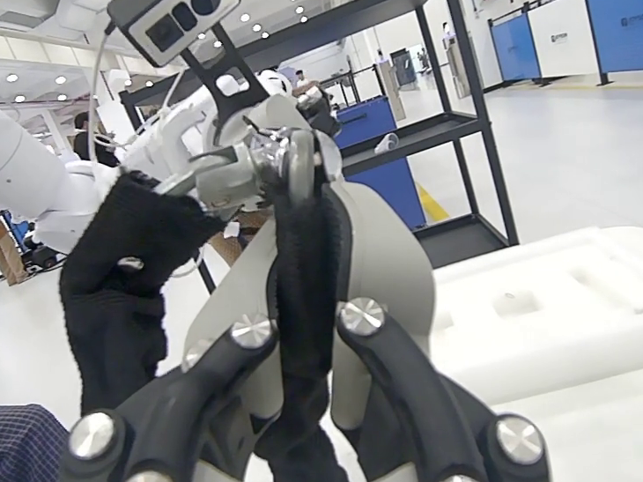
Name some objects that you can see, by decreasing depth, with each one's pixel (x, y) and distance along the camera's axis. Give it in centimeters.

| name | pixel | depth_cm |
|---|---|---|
| blue partition panel | [515, 50] | 493.4 |
| black metal shelf | [451, 241] | 124.3 |

